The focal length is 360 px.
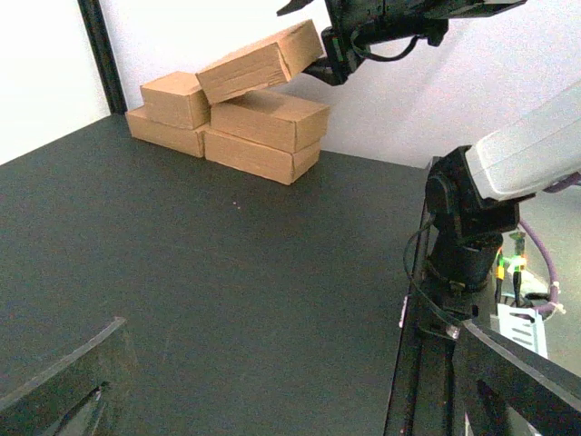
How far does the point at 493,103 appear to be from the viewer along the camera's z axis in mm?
587

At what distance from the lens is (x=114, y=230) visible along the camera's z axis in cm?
48.0

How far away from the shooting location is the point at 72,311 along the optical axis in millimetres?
371

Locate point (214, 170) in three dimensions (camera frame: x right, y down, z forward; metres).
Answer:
(-0.133, -0.087, 0.615)

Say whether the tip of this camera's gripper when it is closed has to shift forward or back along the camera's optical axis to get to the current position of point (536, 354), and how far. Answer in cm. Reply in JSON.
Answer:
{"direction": "back", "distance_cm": 2.4}

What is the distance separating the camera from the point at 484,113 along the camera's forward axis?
0.60 meters

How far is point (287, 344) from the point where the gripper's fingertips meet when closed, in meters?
0.26

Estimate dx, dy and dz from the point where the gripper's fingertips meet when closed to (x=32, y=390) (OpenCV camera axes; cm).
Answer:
(-4.5, -0.4, -3.5)

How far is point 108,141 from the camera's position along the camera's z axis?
27.75 inches

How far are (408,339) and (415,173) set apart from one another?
1.144 ft

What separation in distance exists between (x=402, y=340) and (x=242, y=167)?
15.31 inches

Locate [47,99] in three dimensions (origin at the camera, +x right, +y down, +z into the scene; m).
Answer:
(-0.487, -0.242, 0.702)

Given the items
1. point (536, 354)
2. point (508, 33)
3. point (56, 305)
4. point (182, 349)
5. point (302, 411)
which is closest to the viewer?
point (536, 354)

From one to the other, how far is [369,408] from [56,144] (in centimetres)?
72.0

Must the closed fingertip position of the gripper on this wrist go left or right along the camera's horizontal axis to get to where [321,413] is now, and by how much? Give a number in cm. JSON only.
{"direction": "right", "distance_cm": 2.4}

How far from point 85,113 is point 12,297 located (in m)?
0.55

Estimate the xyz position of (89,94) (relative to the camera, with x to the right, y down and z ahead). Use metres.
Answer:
(-0.453, -0.281, 0.788)

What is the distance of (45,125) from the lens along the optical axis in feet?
2.34

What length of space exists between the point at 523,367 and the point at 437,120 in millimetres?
640

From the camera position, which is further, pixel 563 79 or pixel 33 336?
pixel 563 79

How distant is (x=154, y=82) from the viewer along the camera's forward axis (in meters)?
0.64

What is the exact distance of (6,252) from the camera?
0.44 m

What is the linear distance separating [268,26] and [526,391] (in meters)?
0.70

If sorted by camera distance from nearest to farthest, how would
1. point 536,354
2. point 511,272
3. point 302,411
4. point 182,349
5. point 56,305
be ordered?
point 536,354 < point 302,411 < point 182,349 < point 56,305 < point 511,272

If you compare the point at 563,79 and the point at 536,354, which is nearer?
the point at 536,354

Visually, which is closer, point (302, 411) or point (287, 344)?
point (302, 411)

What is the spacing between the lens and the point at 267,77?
0.49 metres
